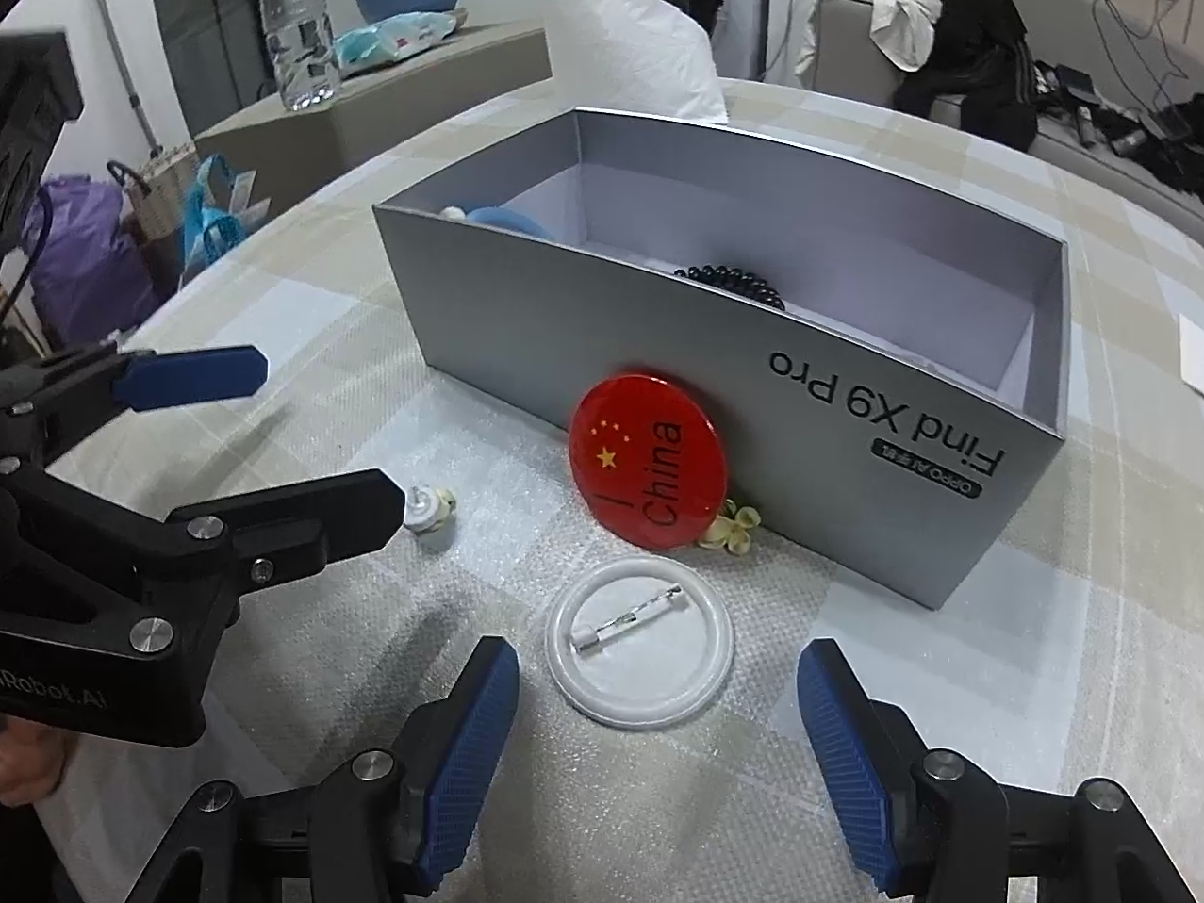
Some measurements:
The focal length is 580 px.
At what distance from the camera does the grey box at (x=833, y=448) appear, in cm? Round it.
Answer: Around 11 cm.
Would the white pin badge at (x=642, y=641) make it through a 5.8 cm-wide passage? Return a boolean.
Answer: true
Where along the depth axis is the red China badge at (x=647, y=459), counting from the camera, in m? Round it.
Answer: Approximately 0.13 m.
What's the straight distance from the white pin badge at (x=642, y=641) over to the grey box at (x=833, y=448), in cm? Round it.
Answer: 6 cm or so.
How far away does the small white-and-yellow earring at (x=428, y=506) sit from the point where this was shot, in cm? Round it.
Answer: Roughly 14 cm from the viewpoint.
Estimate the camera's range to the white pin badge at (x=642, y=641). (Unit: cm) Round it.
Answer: The white pin badge at (x=642, y=641) sits about 13 cm away.
